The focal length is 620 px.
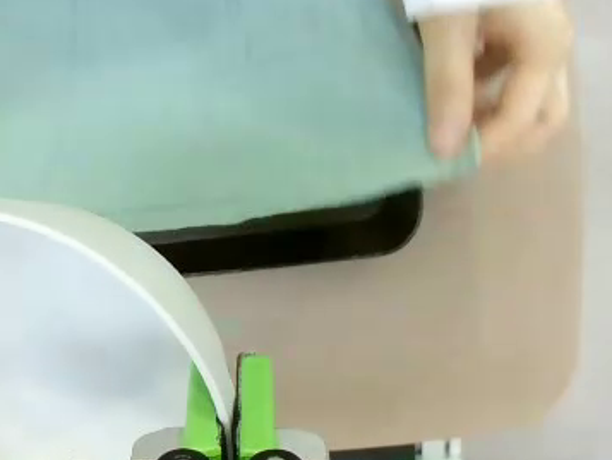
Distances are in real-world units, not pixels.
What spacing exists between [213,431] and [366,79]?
0.907ft

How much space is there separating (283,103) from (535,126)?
15.5 centimetres

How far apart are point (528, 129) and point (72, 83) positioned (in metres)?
0.292

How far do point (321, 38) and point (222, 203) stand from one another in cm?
11.9

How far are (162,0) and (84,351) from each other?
29.4 centimetres

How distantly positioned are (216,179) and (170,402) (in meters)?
0.245

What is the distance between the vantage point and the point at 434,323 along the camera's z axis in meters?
0.446

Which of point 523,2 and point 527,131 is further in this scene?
point 527,131

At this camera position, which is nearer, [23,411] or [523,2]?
[23,411]

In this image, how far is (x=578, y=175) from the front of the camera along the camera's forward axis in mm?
421

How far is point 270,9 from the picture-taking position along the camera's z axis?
14.80 inches

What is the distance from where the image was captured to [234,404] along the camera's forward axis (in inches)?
5.10

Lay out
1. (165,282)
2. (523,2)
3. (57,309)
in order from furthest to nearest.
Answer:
(523,2) > (57,309) > (165,282)

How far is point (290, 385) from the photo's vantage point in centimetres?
45.9

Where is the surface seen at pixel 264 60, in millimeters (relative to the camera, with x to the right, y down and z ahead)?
(-24, -106, 381)

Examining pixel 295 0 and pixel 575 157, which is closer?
pixel 295 0

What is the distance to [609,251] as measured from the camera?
141.6cm

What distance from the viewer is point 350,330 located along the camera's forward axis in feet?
1.470

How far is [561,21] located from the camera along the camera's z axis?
10.66 inches

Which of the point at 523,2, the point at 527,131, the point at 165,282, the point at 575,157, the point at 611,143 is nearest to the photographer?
the point at 165,282

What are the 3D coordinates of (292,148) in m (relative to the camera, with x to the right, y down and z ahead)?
(-0.008, -0.049, 0.376)

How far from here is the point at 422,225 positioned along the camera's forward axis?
1.407 ft

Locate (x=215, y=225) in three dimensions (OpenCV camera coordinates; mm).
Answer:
(-62, -3, 426)
